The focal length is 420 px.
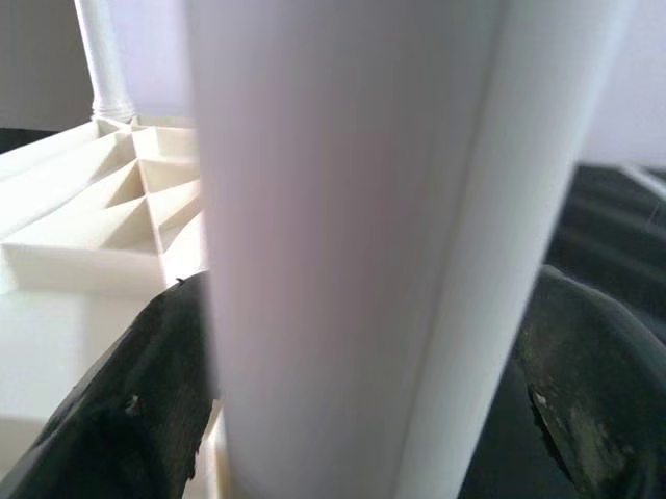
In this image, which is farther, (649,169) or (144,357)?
(649,169)

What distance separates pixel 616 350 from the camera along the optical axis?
6.3 cm

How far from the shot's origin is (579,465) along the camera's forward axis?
0.068m

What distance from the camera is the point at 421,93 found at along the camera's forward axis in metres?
0.048

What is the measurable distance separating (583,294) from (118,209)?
0.902 feet

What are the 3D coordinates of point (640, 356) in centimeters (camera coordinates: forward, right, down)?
(6.1, 4.5, 1.7)

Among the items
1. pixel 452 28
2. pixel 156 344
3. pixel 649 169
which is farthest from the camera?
pixel 649 169

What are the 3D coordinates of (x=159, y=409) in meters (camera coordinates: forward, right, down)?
(0.064, -0.027, 0.026)

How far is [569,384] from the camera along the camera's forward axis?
0.234ft

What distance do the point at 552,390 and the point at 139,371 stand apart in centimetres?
7.1

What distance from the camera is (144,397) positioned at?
0.202ft

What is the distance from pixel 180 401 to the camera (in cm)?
6.9

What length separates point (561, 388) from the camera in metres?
0.073

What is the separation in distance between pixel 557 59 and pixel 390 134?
31 mm

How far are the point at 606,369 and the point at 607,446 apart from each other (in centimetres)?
1.1

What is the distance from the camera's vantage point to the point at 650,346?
0.062m

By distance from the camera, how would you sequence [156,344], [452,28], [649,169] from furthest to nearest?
[649,169] → [156,344] → [452,28]

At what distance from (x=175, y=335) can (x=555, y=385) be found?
0.222ft

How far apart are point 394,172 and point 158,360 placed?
47 millimetres

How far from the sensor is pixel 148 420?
0.204ft

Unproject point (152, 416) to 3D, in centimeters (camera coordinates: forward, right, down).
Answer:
(6.3, -2.8, 2.6)
